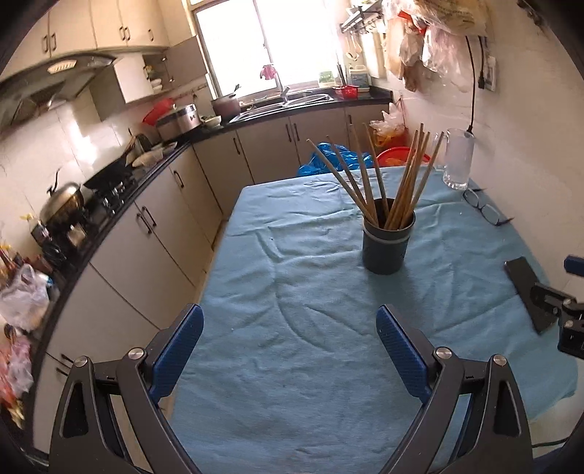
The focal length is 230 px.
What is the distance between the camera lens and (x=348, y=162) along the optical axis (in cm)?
79.4

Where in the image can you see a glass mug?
(458,160)

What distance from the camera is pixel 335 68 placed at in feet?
4.769

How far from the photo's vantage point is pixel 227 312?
355 millimetres

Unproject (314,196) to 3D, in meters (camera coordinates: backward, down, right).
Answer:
(-0.557, -0.117, 0.061)

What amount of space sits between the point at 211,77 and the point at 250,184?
1.113 metres

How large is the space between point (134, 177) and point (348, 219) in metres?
1.226

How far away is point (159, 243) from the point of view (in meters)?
1.028

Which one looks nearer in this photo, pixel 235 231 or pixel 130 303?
pixel 235 231

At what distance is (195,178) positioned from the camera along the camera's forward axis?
1453mm

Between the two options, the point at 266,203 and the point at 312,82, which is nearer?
the point at 266,203

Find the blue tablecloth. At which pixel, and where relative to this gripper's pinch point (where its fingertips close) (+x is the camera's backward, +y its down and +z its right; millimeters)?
(292, 292), offset (-232, 46, 4)

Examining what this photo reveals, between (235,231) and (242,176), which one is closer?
(235,231)

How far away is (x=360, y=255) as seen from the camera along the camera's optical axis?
0.389 m

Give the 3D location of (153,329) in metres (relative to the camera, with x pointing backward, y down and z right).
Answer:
(-0.864, 0.407, -0.651)

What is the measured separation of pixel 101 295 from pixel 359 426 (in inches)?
35.58

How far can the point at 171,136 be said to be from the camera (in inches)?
51.77

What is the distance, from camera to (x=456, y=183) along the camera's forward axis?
1.535 ft

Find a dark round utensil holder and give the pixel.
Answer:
(388, 243)

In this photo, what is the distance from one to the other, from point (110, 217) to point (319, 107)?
1.317 meters

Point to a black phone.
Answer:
(525, 291)
